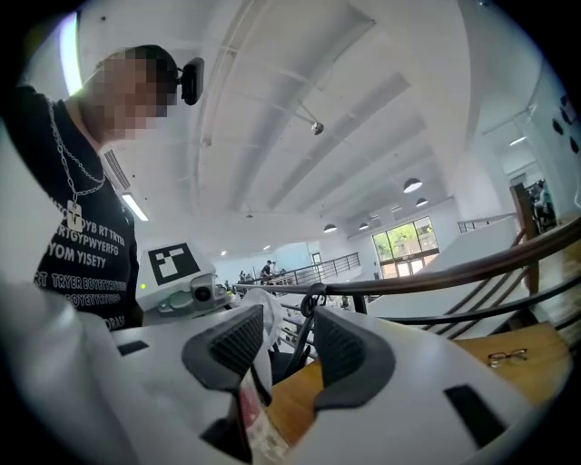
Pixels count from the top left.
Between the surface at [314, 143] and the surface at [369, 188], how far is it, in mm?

~3293mm

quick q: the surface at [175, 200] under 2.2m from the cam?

no

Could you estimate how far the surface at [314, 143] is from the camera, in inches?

~110.5in

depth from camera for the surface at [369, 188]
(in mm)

~4823mm

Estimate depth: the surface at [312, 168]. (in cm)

~345.3cm

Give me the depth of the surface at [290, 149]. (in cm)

~287.7cm

